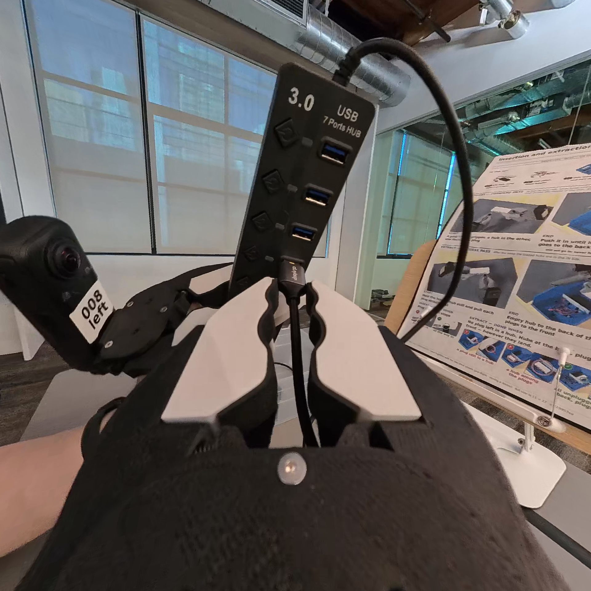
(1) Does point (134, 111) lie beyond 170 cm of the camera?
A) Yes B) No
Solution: A
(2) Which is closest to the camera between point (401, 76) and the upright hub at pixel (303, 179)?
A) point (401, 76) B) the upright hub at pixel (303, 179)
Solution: B
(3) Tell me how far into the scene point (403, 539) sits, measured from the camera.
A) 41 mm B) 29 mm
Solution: A
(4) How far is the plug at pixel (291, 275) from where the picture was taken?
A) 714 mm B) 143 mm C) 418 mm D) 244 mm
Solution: B
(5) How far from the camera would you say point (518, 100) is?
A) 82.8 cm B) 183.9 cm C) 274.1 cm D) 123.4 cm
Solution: C
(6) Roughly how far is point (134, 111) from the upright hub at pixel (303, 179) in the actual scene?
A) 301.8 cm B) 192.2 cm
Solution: A
